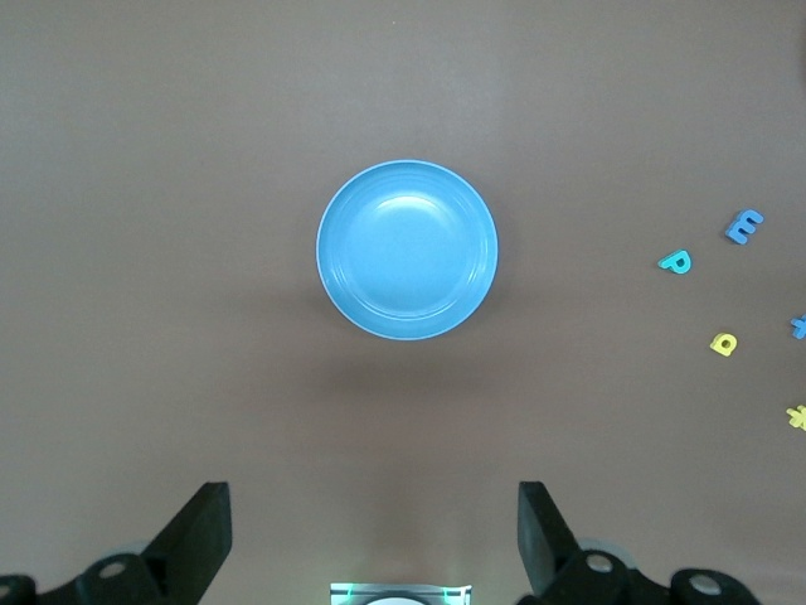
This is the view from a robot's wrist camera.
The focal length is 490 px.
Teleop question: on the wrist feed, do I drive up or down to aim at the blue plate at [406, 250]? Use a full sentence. As shown by the wrist cam, the gripper reaches the blue plate at [406, 250] in aim by moving up.
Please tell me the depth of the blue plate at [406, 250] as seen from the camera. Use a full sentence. The estimated depth of the blue plate at [406, 250] from the camera is 550 millimetres.
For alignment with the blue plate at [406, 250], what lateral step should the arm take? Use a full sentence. The side offset from the fingertips to the blue plate at [406, 250] works out to 9 millimetres to the right.
